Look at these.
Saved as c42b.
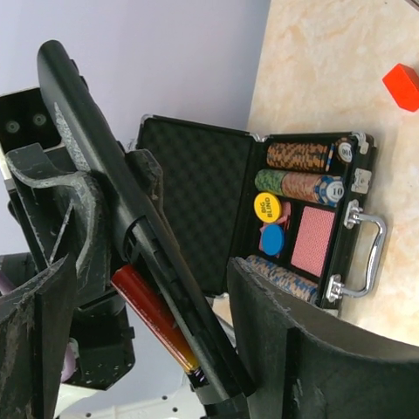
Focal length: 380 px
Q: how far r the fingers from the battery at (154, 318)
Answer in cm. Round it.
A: 3cm
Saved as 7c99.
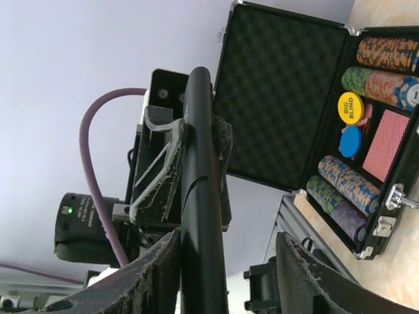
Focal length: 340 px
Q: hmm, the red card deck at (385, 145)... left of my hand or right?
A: right
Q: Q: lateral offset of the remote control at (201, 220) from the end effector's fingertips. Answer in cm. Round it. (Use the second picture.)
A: left by 1cm
